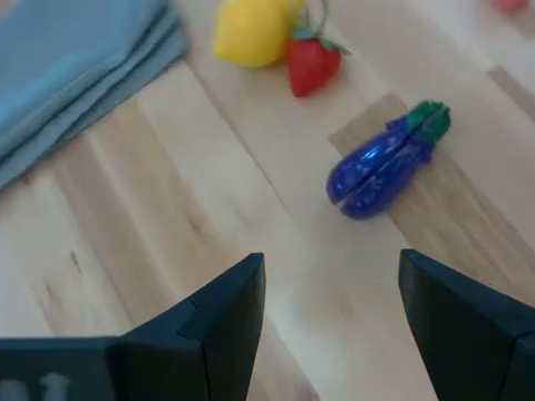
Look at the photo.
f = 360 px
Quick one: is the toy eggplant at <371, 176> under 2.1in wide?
yes
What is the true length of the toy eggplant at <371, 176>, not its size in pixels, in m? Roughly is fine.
0.07m
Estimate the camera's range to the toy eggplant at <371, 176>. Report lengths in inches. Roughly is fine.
7in
